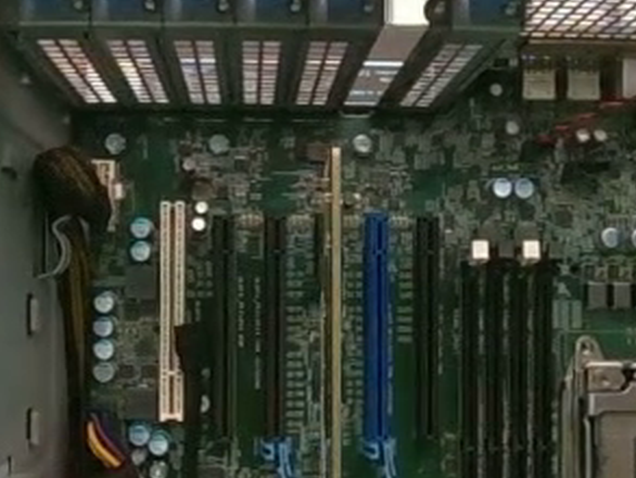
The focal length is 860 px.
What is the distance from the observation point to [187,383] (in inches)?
12.69

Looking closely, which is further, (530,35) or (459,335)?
(459,335)

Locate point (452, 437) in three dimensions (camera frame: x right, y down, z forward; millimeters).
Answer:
(55, 81, 348)

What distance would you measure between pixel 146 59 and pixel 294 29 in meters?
0.06

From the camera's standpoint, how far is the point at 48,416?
302 mm

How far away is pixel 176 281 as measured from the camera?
0.33 m

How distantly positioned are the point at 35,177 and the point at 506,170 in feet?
0.61

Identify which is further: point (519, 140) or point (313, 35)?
point (519, 140)

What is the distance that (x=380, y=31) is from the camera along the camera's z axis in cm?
25.1

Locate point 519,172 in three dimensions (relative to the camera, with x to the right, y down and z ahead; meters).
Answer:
(0.083, -0.027, 0.357)

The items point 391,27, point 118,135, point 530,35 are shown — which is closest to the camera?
point 391,27

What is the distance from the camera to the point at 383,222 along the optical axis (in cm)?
34.1

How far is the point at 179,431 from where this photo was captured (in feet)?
1.10

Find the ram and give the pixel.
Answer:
(335, 370)

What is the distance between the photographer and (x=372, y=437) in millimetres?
335

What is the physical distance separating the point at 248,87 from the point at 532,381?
0.16 m

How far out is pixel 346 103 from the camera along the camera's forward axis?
34.0 cm

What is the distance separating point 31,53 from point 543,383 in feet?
0.76
